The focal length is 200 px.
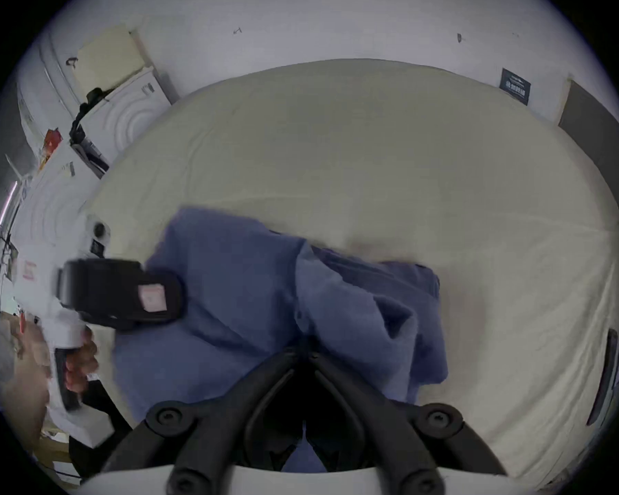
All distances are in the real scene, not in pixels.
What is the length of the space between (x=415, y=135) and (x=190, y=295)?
294 millimetres

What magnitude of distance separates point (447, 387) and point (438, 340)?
0.037 metres

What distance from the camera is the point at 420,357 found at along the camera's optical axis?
0.296 feet

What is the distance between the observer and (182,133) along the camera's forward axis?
35.3 cm

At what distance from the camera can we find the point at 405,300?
0.105 meters

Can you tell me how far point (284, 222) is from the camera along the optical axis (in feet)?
0.522

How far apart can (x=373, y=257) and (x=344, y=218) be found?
0.039 metres

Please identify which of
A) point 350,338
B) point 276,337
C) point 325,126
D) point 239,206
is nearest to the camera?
point 350,338

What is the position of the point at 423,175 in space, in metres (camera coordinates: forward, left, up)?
(0.159, -0.109, 0.070)

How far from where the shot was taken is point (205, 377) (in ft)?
0.375

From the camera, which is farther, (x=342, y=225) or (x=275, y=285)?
(x=342, y=225)

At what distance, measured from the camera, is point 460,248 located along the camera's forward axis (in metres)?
0.121

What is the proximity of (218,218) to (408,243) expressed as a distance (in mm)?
161

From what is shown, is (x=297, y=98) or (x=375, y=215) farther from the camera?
(x=297, y=98)

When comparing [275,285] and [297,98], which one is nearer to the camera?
[275,285]

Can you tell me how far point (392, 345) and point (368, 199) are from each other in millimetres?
116

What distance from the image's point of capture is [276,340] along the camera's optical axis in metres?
0.116

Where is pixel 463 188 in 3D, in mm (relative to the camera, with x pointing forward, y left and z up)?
(144, -147, 58)

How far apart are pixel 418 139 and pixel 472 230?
0.423ft

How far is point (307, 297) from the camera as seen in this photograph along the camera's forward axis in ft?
0.325

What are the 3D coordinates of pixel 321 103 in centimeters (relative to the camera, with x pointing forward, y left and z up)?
(26.7, -2.0, 24.0)

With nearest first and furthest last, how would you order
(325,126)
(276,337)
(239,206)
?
(276,337) < (239,206) < (325,126)

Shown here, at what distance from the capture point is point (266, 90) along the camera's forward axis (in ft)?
1.229
